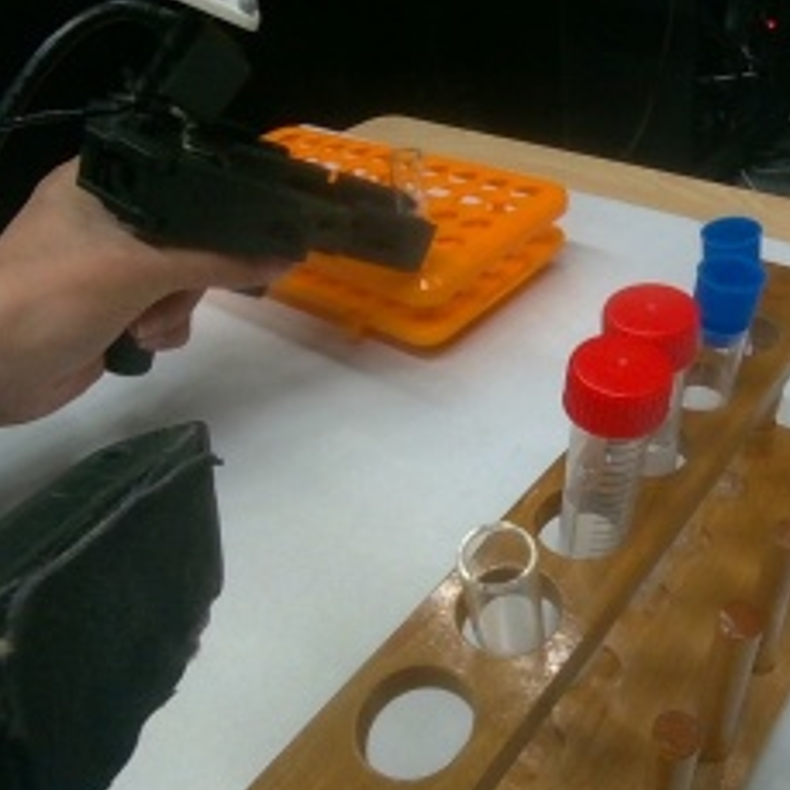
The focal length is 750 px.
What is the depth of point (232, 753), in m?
0.230
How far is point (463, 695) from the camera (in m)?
0.150
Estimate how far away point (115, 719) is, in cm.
6.8
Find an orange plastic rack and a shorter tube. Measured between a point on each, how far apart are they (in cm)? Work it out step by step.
Orange plastic rack: pixel (495, 208), depth ≈ 40.5 cm
Shorter tube: pixel (495, 557), depth ≈ 16.0 cm
Gap in the image plane ≈ 14.0 cm
Depth gap = 40.5 - 16.0 = 24.5 cm
Straight-line distance = √(gap in the image plane² + depth gap²) = √(14.0² + 24.5²) = 28.2 cm
